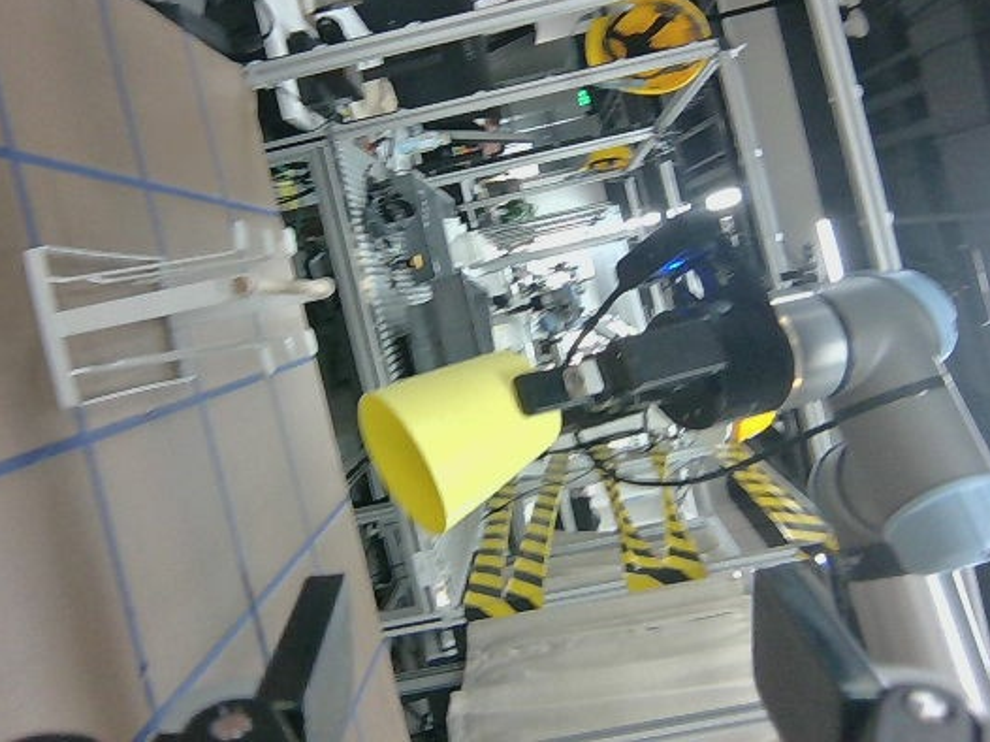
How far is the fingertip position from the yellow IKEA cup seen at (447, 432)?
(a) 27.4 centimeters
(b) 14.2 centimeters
a
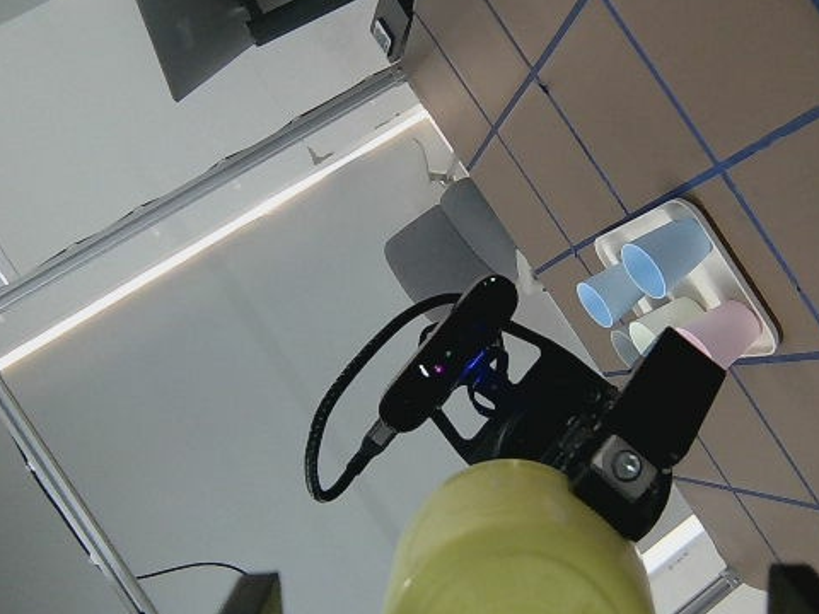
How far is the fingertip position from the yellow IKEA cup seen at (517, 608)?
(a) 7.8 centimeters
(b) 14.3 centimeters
a
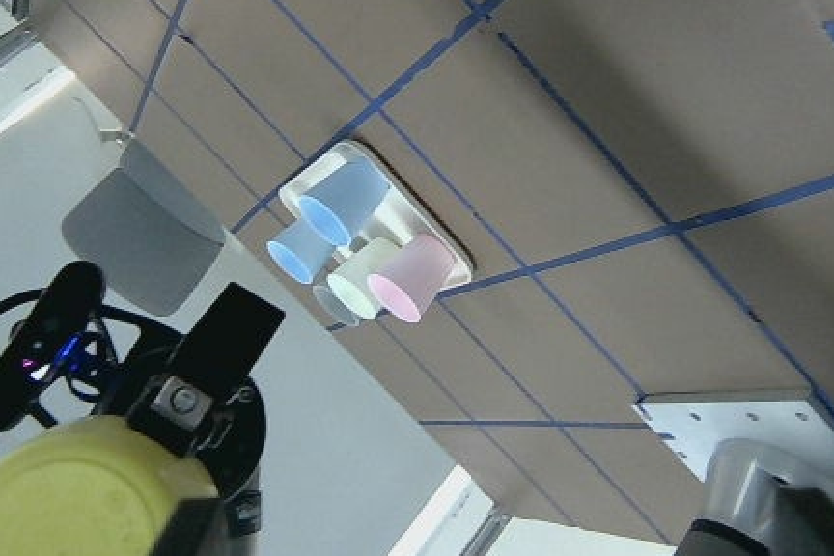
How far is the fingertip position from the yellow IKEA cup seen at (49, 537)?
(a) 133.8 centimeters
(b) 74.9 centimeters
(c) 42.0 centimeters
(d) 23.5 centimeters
d
